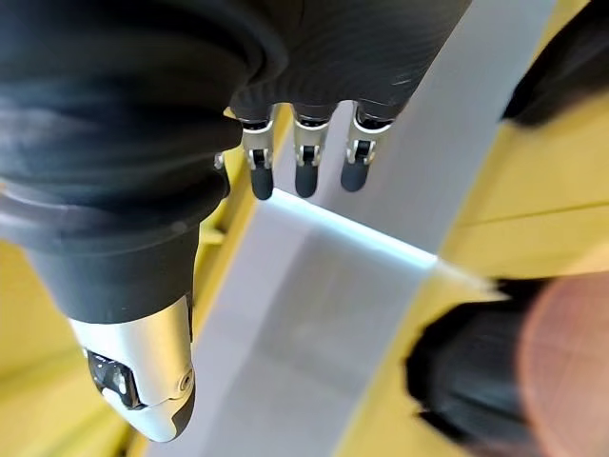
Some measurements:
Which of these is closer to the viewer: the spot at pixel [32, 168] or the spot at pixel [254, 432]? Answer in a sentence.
Of the spot at pixel [254, 432] and the spot at pixel [32, 168], the one nearer the lens is the spot at pixel [32, 168].

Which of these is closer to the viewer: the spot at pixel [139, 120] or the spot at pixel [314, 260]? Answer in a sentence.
Of the spot at pixel [314, 260] and the spot at pixel [139, 120], the one nearer the lens is the spot at pixel [139, 120].

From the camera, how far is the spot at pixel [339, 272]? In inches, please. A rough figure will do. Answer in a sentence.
The spot at pixel [339, 272] sits 34 inches from the camera.

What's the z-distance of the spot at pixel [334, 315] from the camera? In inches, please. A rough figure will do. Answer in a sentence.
The spot at pixel [334, 315] has a depth from the camera of 34 inches.

